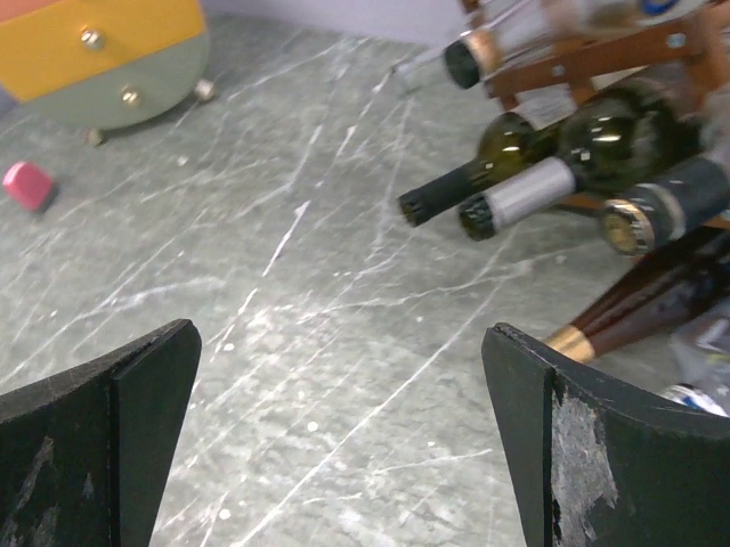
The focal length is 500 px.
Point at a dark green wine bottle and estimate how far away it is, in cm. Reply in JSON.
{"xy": [516, 145], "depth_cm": 40.0}
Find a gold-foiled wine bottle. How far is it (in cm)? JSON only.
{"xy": [687, 276], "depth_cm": 33.4}
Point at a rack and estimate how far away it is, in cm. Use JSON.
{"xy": [681, 40], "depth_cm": 25.7}
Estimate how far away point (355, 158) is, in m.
0.552
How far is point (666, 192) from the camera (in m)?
0.210
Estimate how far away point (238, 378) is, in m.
0.443
